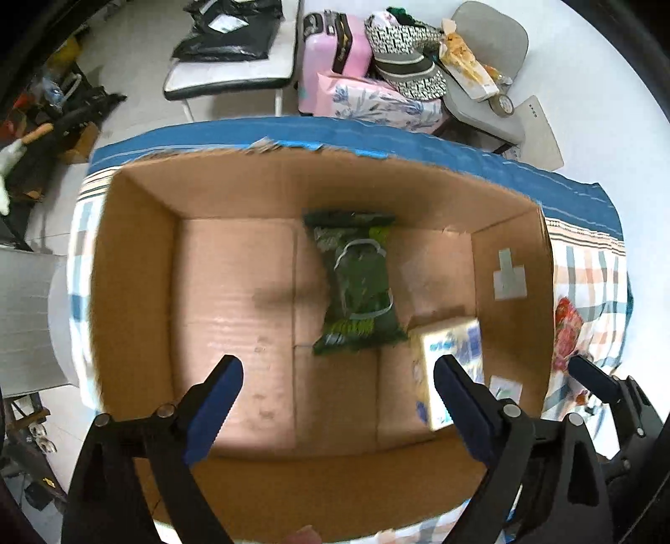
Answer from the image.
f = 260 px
<question>What's the camera's distance to pixel [213, 240]? Reply in plain English.</question>
<answer>216 millimeters.</answer>
<question>What's the camera's distance to pixel [227, 82]? Reply in plain English.</question>
<answer>541 millimeters.</answer>
<question>What's the camera's distance to pixel [307, 363]? Reply in plain English.</question>
<answer>226 millimeters.</answer>
<question>What's the camera's distance to pixel [368, 404]? Reply in plain English.</question>
<answer>233 millimeters.</answer>
<question>What's the camera's distance to pixel [472, 109]? Reply in plain English.</question>
<answer>683 millimeters.</answer>
<question>What's the camera's distance to pixel [325, 454]? Reply in plain English.</question>
<answer>219 millimeters.</answer>
<question>Quick one: depth of pixel [503, 227]? Reply in plain English.</question>
<answer>Its depth is about 220 millimeters.</answer>
